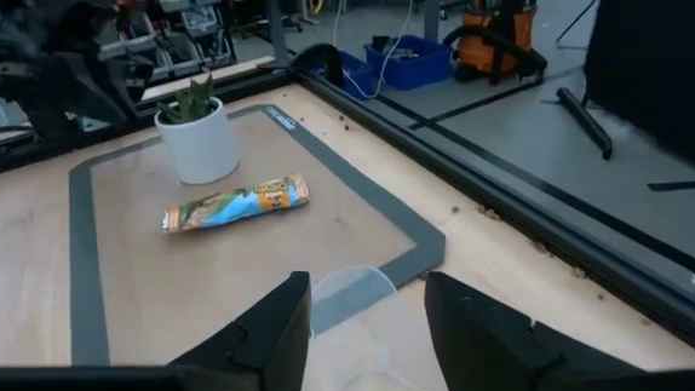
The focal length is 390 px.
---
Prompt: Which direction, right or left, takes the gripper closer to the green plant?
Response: left

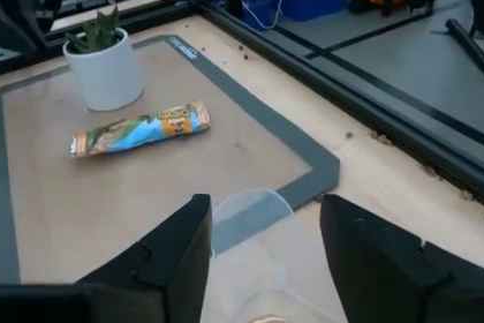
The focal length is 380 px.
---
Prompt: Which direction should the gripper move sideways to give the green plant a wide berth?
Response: right

